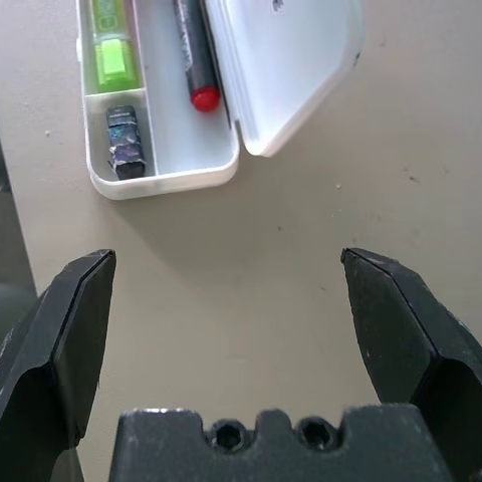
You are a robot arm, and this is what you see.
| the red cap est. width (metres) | 0.017 |
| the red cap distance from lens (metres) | 0.239 |
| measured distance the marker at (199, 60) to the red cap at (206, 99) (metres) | 0.025 |
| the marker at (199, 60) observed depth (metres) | 0.240 |
